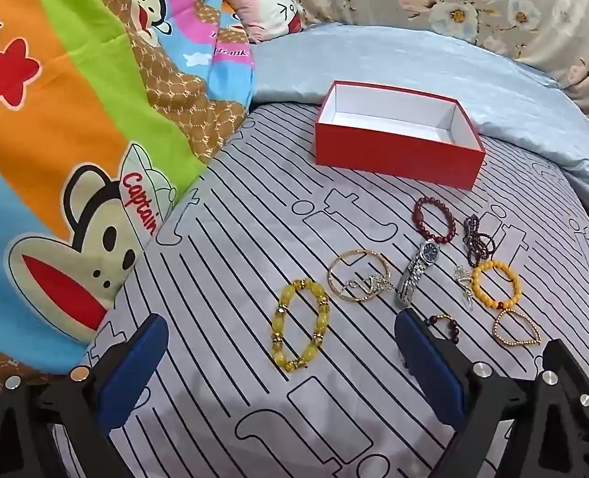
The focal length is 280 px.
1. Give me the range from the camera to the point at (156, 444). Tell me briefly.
Approximately 6 in.
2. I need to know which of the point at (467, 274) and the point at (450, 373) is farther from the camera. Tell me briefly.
The point at (467, 274) sits farther back.
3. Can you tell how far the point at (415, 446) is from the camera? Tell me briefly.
About 6 in from the camera.
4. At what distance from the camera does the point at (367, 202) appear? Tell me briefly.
About 13 in.
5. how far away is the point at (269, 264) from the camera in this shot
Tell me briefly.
It's 11 in away.
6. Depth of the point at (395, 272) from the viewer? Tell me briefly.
The point at (395, 272) sits about 11 in away.
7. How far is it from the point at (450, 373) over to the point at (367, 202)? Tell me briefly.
Estimated: 11 in.
